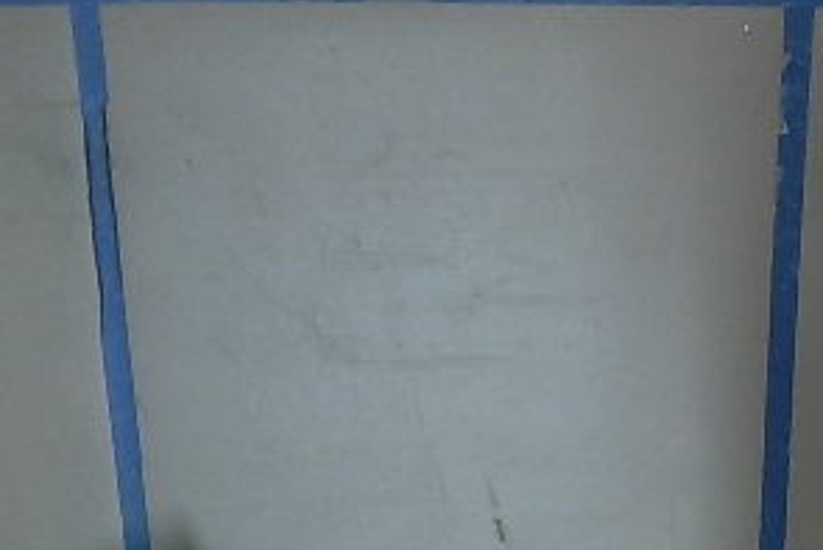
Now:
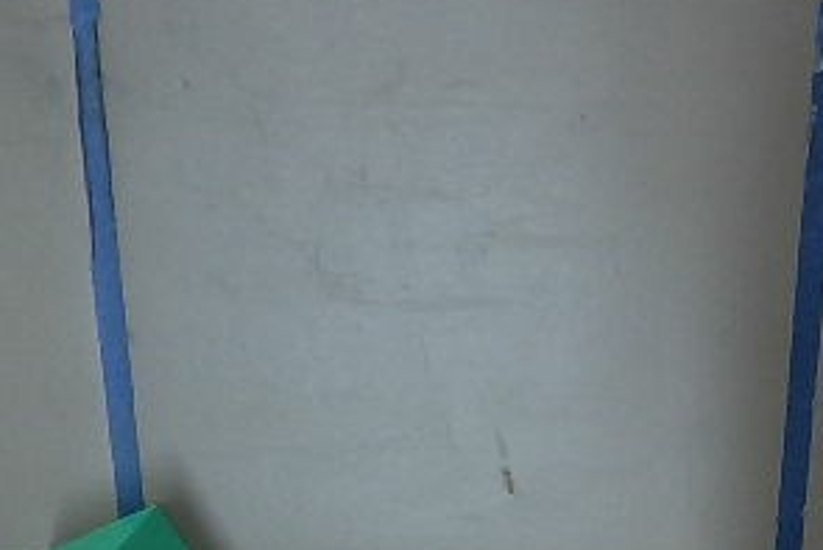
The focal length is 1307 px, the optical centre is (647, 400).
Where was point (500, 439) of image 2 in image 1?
[492, 490]
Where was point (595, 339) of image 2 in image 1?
[580, 392]
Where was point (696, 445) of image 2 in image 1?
[679, 491]
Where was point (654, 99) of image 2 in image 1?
[629, 164]
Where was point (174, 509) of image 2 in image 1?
out of view
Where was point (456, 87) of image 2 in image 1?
[442, 158]
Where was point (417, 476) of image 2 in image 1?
[412, 527]
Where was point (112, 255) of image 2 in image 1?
[120, 323]
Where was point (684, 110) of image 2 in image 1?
[658, 174]
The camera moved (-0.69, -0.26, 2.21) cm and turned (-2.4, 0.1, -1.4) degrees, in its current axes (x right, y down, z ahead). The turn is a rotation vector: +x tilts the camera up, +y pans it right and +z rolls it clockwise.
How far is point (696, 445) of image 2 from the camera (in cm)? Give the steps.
Same point in image 1: (679, 491)
Lens distortion: small
Corrected for the turn = (679, 491) rotated by (2.4, -0.1, 1.4) degrees = (675, 437)
Shift in x = 675 - 696 = -21 px
Pixels from centre = 675 - 647 = 28 px
Depth = (focal length · move right - pixels from centre · move ahead) / shift = (1307 · (-0.69) - 28 · 2.21) / (-21) = (-901.83 - 61.88) / (-21) = -963.71 / (-21) = 45.9 cm
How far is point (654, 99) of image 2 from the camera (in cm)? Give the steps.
Same point in image 1: (629, 164)
Lens distortion: small
Corrected for the turn = (629, 164) rotated by (2.4, -0.1, 1.4) degrees = (633, 107)
Shift in x = 633 - 654 = -21 px
Pixels from centre = 633 - 647 = -14 px
Depth = (focal length · move right - pixels from centre · move ahead) / shift = (1307 · (-0.69) - (-14) · 2.21) / (-21) = (-901.83 - (-30.94)) / (-21) = -870.89 / (-21) = 41.5 cm
